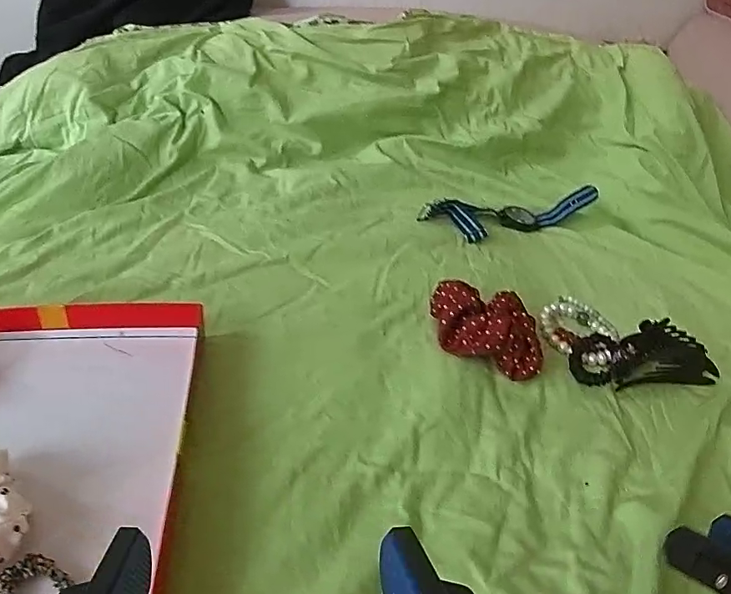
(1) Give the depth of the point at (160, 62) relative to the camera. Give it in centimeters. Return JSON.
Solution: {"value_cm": 60.8}
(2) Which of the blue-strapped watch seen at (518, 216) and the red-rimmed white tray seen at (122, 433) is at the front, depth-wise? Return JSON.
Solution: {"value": "red-rimmed white tray"}
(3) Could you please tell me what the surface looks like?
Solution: It is a wrinkled, light green cloth that looks like bedding.
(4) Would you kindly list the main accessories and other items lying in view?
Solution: Watch, dotted scrunchie, beaded jewellery, black hair tie, black claw clip, red-edged white box or tray
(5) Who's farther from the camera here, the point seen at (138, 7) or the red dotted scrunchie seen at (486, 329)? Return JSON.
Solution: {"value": "point seen at (138, 7)"}
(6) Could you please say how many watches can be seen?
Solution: There is one watch in view.
